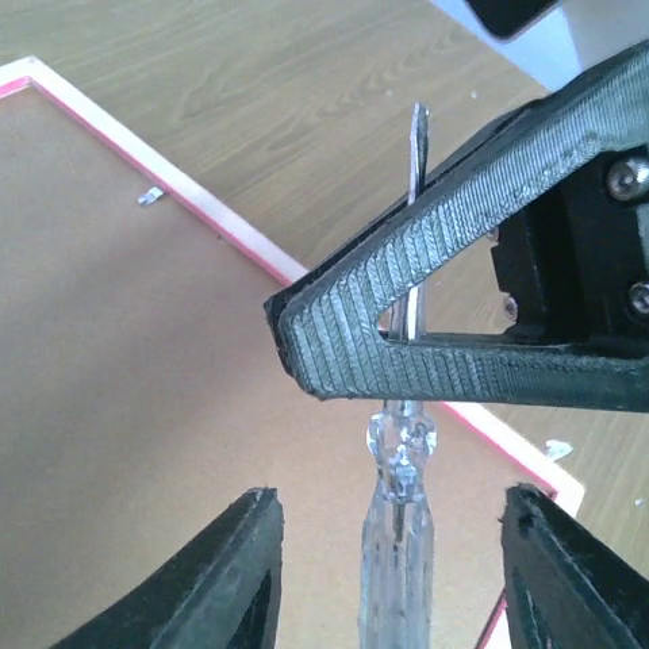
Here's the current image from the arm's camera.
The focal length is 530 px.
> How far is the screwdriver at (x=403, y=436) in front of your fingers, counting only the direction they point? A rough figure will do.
Around 0.01 m to go.
